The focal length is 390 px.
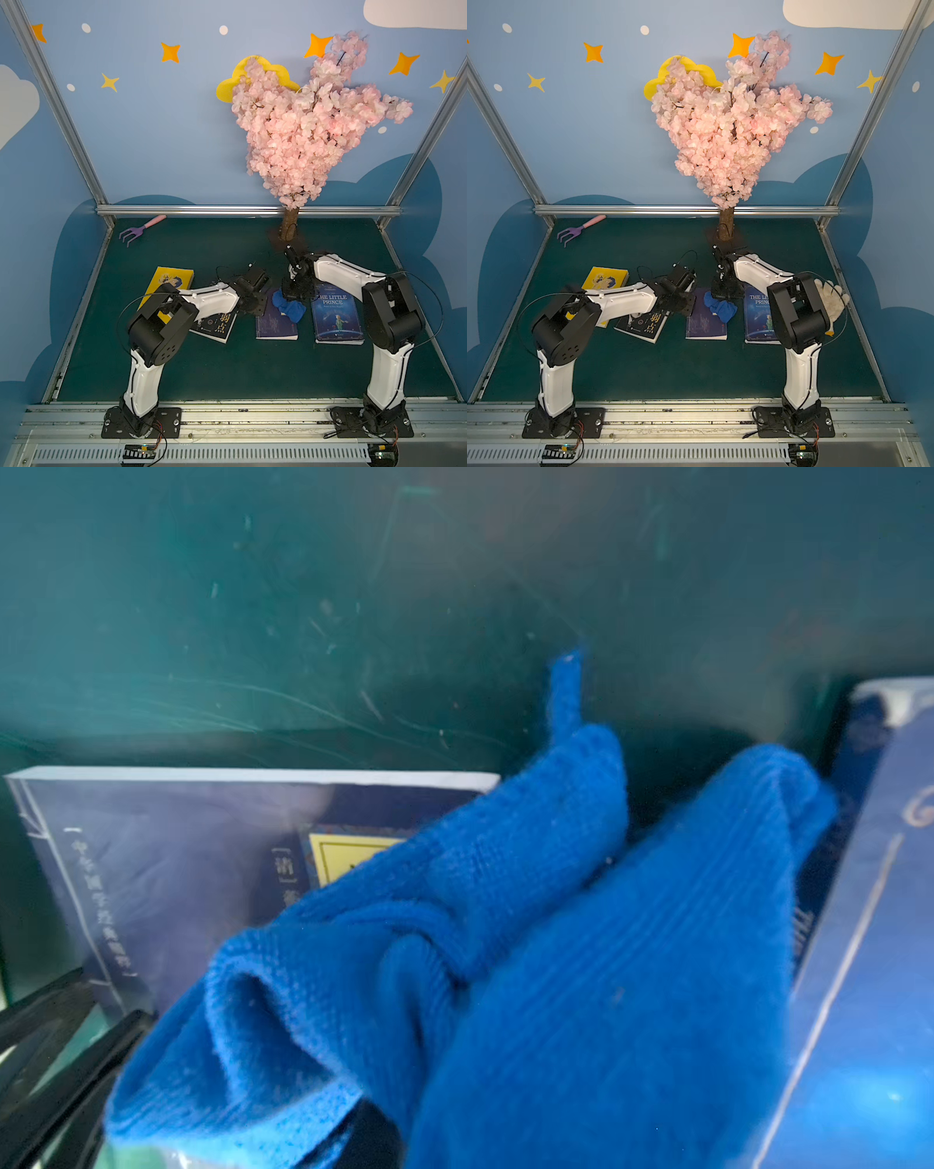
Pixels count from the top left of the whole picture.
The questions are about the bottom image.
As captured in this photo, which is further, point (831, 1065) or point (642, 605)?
point (831, 1065)

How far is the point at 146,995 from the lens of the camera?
11.6 cm

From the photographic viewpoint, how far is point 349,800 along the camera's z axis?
0.088 m

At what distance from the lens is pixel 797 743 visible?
0.083m

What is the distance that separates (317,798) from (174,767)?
0.135 ft

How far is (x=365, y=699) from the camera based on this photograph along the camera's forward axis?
8.5 cm

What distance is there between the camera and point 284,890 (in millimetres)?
98

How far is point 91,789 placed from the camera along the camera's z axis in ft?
0.300

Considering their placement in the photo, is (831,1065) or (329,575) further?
(831,1065)

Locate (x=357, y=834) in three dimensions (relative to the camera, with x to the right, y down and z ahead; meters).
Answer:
(-0.026, 0.003, 0.090)

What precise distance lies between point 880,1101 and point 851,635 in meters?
0.099

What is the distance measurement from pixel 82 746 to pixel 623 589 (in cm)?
13.4

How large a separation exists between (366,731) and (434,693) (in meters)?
0.017

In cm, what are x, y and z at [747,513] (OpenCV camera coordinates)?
(4.7, -4.8, 7.1)

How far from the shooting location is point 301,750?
0.090 meters

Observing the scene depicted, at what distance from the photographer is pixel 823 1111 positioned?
0.107m

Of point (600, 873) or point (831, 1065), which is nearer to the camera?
point (600, 873)
